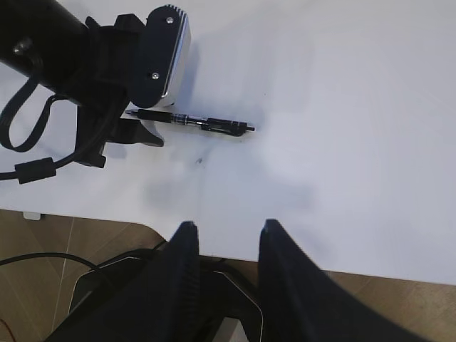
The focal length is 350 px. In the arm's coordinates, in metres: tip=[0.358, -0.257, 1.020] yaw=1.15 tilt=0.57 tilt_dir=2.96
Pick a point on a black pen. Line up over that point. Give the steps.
Black pen: pixel (235, 128)
Where the gripper would land: (256, 211)
Error right in the image ≈ -0.020 m
Error up in the image ≈ 0.087 m
Image right, in the arm's axes = (cos(yaw), sin(yaw)) = (cos(1.15), sin(1.15)) = (0.408, 0.913)
Image up, in the arm's axes = (-sin(yaw), cos(yaw)) = (-0.913, 0.408)
Move = error right × image right + error up × image up = -0.020 × (0.408, 0.913) + 0.087 × (-0.913, 0.408) = (-0.088, 0.017) m
Target = tip + move = (0.358, -0.257) + (-0.088, 0.017) = (0.270, -0.240) m
Distance to move = √((-0.088)² + 0.017²) = 0.090 m
Lined up before the move (within 0.02 m)? 0.090 ≥ 0.02, so no
